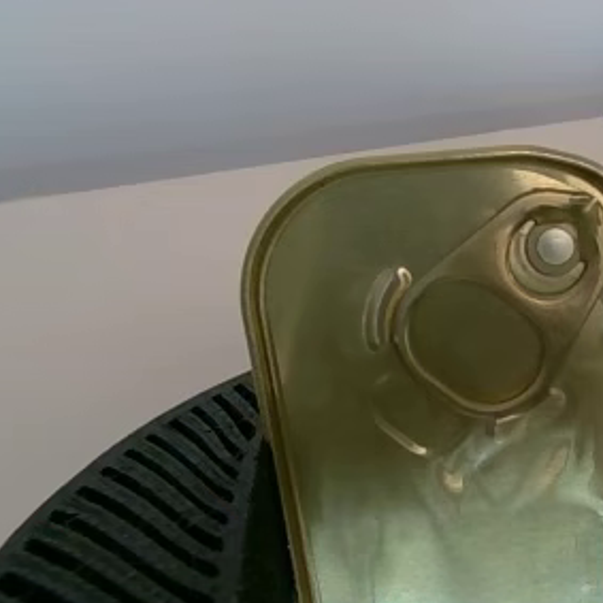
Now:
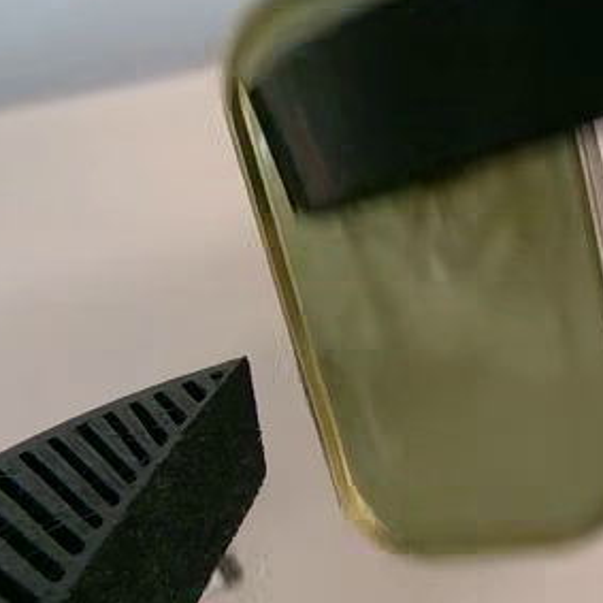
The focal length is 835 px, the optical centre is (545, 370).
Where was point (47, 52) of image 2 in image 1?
[105, 155]
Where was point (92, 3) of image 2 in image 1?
[154, 115]
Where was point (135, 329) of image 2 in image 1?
hidden
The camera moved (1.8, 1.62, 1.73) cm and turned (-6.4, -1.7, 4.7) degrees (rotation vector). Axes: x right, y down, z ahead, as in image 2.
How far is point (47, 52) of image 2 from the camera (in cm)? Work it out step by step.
In image 1: (105, 155)
Lens distortion: too large to triangulate
Depth ≈ 40.3 cm
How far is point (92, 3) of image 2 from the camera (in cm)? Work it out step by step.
In image 1: (154, 115)
Lens distortion: too large to triangulate
Depth ≈ 40.1 cm
